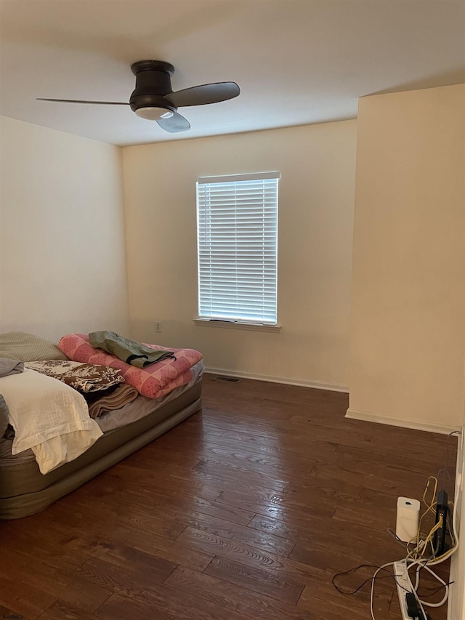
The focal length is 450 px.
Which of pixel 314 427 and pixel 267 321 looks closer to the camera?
pixel 314 427

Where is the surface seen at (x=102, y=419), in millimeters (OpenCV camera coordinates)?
(-781, 657, 2672)

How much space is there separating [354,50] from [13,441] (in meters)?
2.74

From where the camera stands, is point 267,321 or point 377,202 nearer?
point 377,202

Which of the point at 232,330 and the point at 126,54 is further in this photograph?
the point at 232,330

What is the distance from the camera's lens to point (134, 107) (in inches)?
103

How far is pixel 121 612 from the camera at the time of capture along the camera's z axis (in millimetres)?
1742

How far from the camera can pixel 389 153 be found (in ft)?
10.6

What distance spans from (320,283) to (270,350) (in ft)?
2.76

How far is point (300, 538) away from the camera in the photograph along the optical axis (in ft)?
7.09

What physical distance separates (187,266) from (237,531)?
3.07 m

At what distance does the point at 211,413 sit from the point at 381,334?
150 centimetres

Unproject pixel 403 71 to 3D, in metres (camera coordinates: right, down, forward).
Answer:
(1.06, -1.47, 2.76)

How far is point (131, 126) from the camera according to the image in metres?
3.96

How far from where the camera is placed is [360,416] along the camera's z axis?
3.58m

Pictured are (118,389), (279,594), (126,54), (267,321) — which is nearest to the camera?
(279,594)

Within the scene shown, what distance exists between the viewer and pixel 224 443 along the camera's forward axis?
10.4ft

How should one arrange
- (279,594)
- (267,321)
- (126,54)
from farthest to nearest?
(267,321) → (126,54) → (279,594)

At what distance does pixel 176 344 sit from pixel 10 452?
2.83m

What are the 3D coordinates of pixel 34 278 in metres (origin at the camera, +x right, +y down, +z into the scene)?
(-1.76, -0.28, 3.96)

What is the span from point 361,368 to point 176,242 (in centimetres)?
238

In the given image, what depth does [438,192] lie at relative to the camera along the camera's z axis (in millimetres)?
3117

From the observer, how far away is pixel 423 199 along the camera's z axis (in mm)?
3166
